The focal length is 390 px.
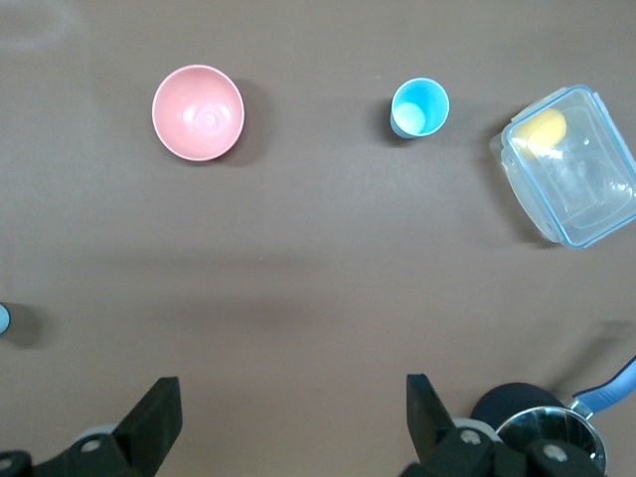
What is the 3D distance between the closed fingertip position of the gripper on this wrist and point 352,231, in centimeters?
45.6

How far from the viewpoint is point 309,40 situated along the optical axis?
0.582 m

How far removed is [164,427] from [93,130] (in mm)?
610

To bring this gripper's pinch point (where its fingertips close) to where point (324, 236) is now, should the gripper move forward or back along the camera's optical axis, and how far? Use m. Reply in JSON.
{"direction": "forward", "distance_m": 0.447}

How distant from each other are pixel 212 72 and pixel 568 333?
26.92 inches

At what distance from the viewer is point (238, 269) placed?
2.035 ft

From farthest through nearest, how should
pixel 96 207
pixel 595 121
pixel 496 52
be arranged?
pixel 96 207 > pixel 496 52 > pixel 595 121

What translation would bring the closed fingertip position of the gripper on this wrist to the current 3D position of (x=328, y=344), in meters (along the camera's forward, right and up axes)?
(0.465, 0.024, -0.111)

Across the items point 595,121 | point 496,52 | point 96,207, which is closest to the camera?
point 595,121

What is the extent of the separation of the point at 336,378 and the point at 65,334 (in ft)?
1.510

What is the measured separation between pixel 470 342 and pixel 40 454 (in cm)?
75.9

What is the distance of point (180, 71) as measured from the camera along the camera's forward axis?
0.547 m

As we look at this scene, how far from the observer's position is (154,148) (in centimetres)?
60.5

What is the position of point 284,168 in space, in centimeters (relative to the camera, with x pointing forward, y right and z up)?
(60.3, -5.6, 11.2)

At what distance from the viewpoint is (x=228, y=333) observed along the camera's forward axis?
2.072 ft

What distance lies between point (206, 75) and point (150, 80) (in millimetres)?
107

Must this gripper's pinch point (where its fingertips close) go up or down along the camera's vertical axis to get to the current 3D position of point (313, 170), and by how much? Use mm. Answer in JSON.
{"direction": "up", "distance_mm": 168}

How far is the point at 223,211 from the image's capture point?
61.2 centimetres

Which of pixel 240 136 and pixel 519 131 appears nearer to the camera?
pixel 519 131

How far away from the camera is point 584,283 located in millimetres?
607

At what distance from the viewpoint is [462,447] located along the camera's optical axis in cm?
9.9

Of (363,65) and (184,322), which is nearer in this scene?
(363,65)

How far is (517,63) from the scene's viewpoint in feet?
1.894

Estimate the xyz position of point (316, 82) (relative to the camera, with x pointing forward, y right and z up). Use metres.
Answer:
(0.589, -0.006, 0.241)

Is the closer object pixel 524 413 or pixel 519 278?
pixel 524 413

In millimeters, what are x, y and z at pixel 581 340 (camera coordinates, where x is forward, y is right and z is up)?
(616, 423, -162)

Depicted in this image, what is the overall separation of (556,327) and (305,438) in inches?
17.75
